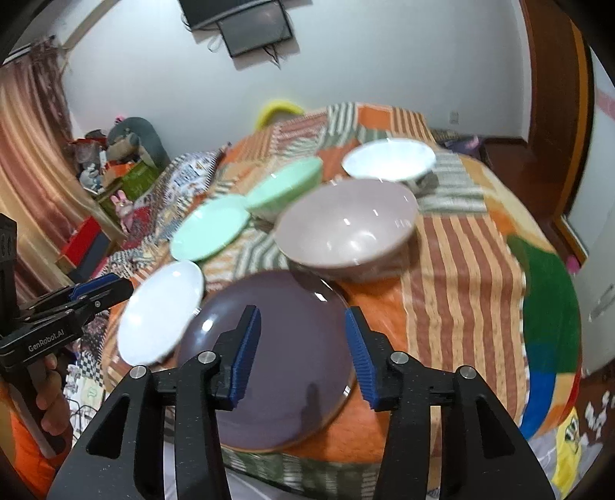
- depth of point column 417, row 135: 54.8 cm
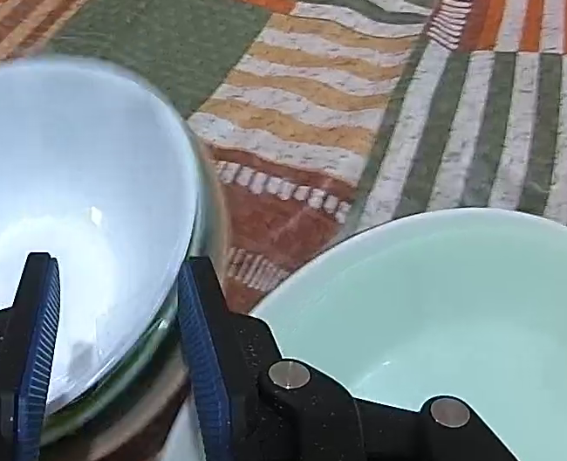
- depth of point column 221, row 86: 25.0 cm
